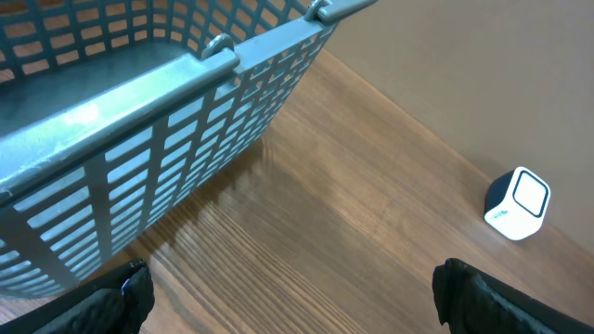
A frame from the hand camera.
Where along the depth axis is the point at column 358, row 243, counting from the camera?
Roughly 45.6 cm from the viewpoint.
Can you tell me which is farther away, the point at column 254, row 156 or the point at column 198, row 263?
It's the point at column 254, row 156.
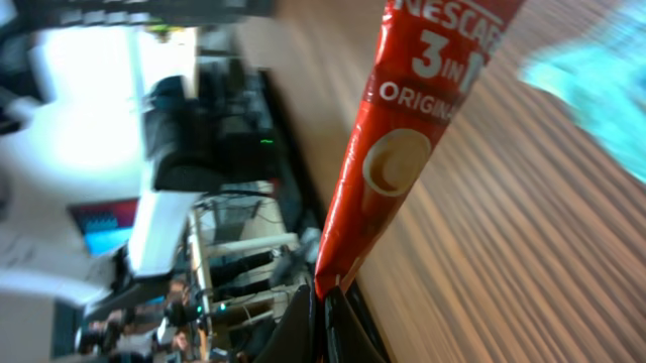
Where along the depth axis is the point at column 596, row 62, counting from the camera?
Roughly 12.7 cm from the viewpoint.
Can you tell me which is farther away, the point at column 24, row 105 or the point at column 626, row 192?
It's the point at column 24, row 105.
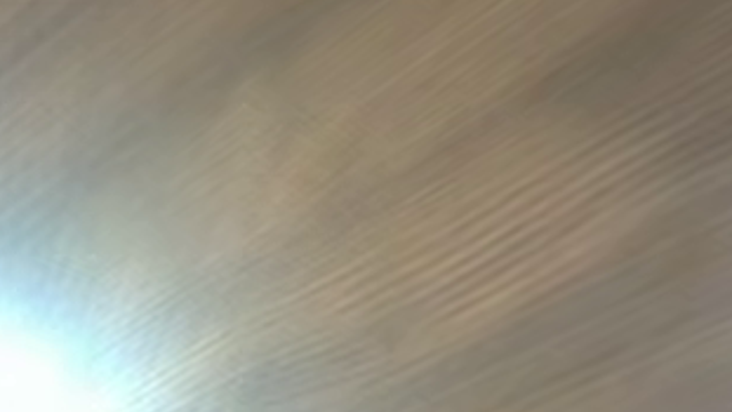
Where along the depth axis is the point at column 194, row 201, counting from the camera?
Roughly 24.2 cm from the viewpoint.
